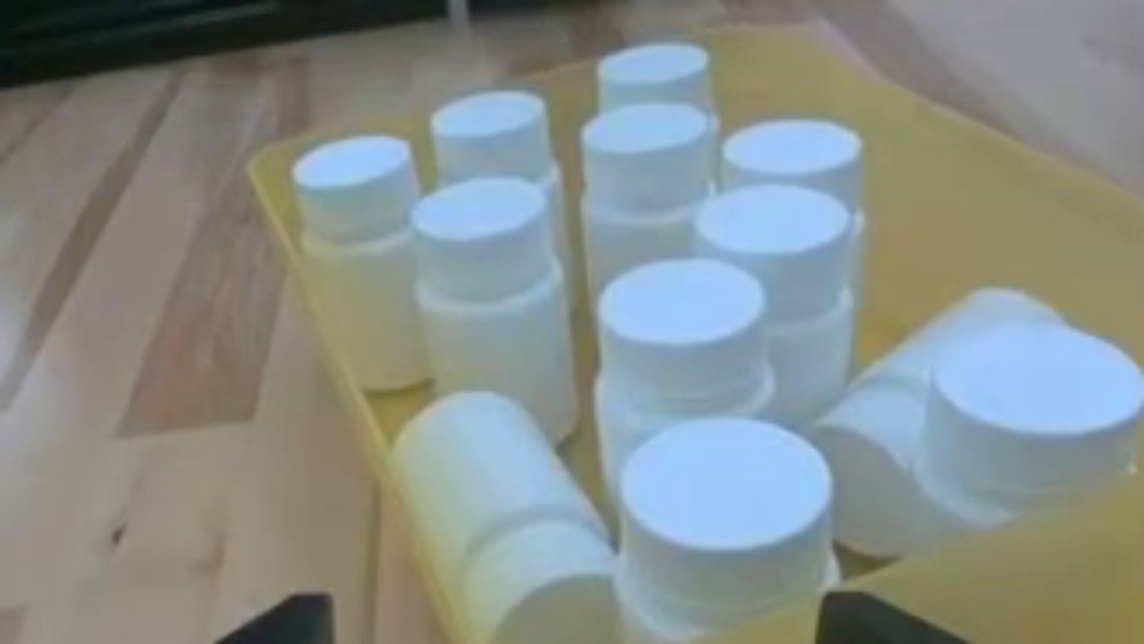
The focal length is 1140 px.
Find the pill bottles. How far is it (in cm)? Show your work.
Pixel: (687, 362)
Edges: (594, 382), (768, 363)
Size in pixels = √((768 − 594)² + (382 − 363)²) = 175 px
Real size ≈ 3.8 cm
Distance = focal length × real size / size in pixels = 1140 × 3.8 / 175 = 24.8 cm
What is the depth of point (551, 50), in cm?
61.0
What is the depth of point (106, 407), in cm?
38.2
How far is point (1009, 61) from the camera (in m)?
0.507
